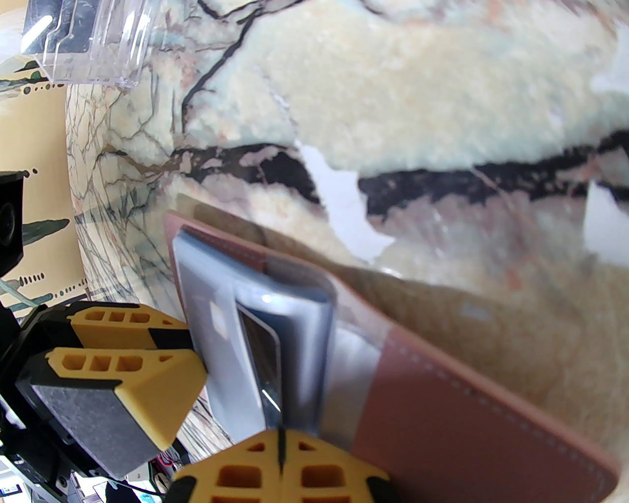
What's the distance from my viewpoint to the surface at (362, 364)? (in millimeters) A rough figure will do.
around 68 mm
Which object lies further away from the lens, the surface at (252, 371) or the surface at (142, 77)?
the surface at (142, 77)
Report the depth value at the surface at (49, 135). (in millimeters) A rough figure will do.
around 418 mm
